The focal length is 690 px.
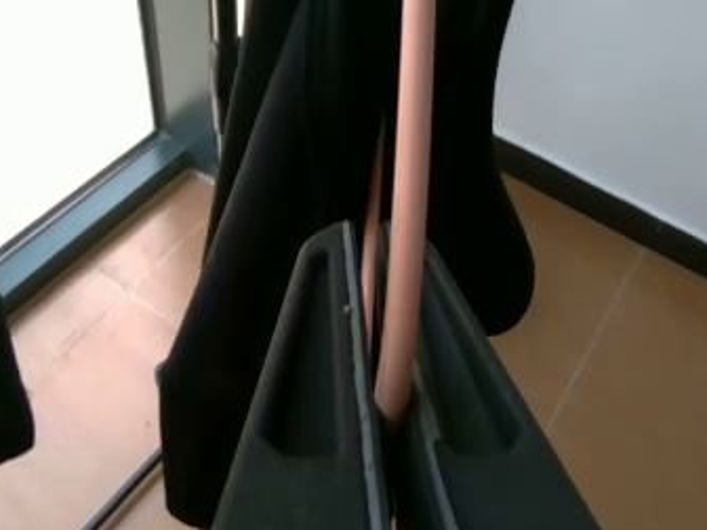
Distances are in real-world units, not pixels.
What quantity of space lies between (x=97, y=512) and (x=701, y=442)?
1100 millimetres

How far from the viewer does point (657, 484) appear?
1.24m

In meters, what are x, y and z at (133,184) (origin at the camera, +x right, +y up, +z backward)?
(-0.491, 0.180, -1.496)

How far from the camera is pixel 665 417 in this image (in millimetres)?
1330

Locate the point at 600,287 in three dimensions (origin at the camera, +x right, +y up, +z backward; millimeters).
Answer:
(530, -48, -1502)

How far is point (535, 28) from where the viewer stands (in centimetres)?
138.5

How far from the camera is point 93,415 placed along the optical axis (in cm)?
121.8

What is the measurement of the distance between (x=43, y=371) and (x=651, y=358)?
1.20 meters

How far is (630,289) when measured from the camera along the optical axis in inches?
59.33

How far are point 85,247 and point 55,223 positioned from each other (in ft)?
0.25

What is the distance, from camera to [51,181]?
1.42 meters

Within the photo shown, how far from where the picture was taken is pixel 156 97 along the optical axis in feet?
4.91

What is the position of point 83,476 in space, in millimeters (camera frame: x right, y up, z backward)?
(-468, -365, -1143)

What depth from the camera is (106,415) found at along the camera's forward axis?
1220 mm

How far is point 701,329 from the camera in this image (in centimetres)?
146.3

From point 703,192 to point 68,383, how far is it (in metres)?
1.32

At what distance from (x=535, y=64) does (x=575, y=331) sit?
1.829 feet

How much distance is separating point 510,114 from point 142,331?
920mm
